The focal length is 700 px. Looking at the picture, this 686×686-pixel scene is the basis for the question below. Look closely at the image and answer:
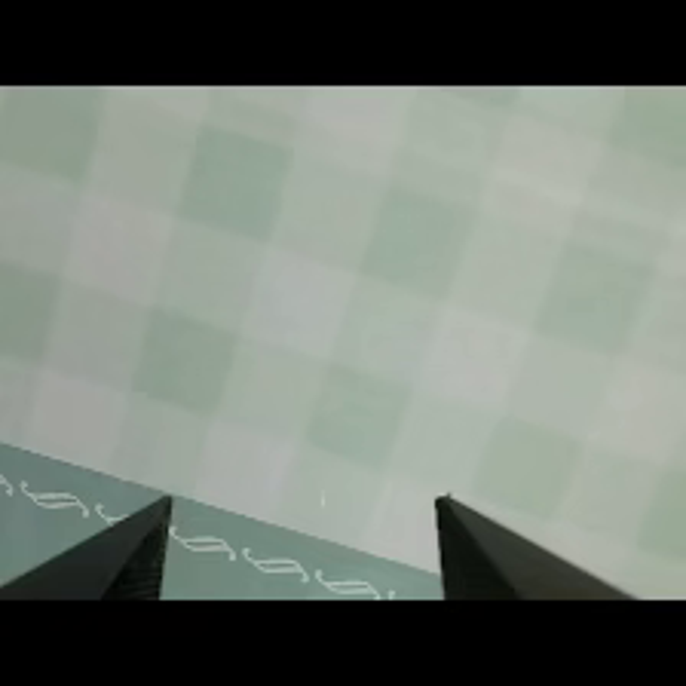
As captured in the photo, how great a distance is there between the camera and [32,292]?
0.999 feet

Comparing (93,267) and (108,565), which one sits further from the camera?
(93,267)

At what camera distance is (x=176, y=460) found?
321 millimetres

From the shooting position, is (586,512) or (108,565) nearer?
(108,565)

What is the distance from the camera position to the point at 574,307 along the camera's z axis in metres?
0.299

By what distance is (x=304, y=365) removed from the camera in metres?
0.309

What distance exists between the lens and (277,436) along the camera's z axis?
0.317 m

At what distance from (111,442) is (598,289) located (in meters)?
0.223

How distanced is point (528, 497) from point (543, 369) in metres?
0.060

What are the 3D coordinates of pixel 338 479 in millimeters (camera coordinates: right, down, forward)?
(19, 45, 320)

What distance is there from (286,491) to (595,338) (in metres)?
0.151

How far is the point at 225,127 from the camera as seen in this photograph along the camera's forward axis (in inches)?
11.18

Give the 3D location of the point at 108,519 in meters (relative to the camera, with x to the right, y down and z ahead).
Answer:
(-0.088, 0.064, 0.327)

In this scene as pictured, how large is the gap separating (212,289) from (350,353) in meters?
0.066

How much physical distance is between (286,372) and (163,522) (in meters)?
0.136

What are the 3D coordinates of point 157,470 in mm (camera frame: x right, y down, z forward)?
(-64, 41, 322)

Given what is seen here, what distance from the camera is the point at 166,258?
0.300 meters

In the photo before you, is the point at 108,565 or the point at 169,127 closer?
the point at 108,565

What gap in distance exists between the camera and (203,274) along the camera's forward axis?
301 mm

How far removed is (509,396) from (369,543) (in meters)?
0.093

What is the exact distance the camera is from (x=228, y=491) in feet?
1.061
